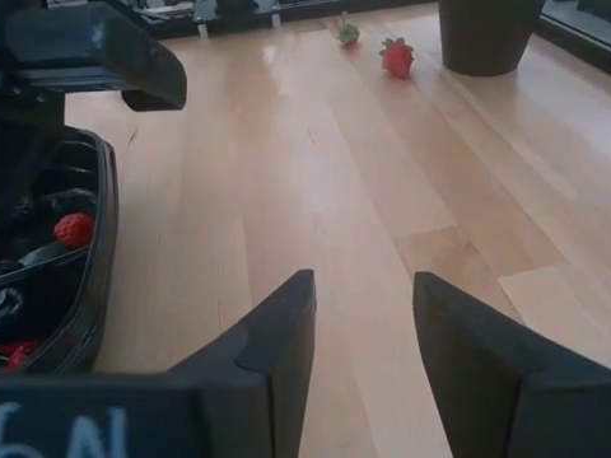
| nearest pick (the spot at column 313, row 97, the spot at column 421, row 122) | spot at column 421, row 122 |
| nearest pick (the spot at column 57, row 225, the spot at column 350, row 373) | spot at column 350, row 373 |
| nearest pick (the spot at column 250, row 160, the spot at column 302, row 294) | spot at column 302, row 294 |
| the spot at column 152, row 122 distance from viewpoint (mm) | 418 |
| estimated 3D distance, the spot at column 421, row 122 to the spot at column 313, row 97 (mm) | 119 |
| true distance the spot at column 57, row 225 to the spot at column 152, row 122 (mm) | 170 |
